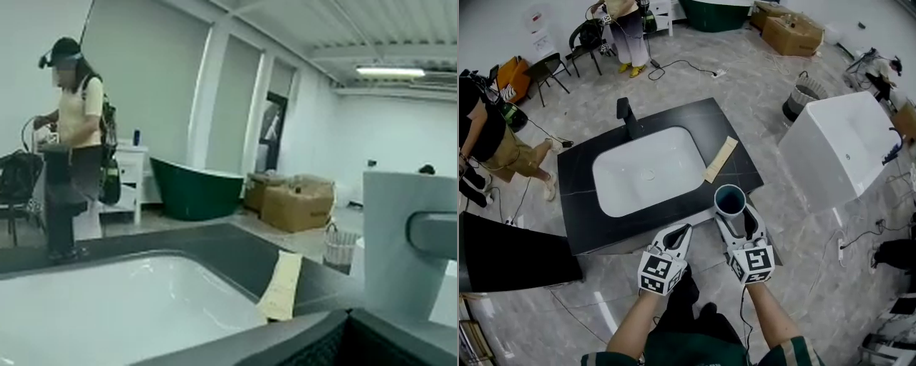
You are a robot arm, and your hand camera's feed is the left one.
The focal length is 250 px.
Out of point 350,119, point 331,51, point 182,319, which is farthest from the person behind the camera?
point 350,119

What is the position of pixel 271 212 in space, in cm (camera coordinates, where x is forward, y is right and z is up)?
(325.4, 52.9, -37.7)

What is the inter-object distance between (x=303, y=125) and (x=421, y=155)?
7.822 ft

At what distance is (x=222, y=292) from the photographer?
415 mm

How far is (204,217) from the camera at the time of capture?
3221 millimetres

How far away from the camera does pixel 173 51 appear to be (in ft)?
10.727

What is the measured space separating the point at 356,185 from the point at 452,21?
3.519 m

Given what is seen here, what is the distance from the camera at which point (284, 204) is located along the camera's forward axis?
10.094ft

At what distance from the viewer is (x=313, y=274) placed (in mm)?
446

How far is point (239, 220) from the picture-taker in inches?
131.16

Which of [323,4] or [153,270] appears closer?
[153,270]

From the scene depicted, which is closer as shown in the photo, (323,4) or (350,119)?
(323,4)

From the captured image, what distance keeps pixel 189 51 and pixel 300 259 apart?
3536mm

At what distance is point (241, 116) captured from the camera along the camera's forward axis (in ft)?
13.399

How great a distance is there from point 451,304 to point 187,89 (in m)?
3.628

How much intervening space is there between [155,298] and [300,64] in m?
4.844

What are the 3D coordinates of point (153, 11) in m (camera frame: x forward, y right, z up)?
(2.982, -1.051, 2.038)

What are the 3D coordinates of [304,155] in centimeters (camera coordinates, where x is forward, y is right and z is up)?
(501.6, 150.8, 58.0)

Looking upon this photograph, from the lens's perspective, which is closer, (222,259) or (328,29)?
(222,259)

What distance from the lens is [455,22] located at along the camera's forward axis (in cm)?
185.3

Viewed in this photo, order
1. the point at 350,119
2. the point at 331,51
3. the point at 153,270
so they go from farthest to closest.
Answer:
the point at 350,119
the point at 331,51
the point at 153,270

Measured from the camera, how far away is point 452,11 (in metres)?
1.720

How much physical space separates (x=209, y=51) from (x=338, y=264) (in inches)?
126.32
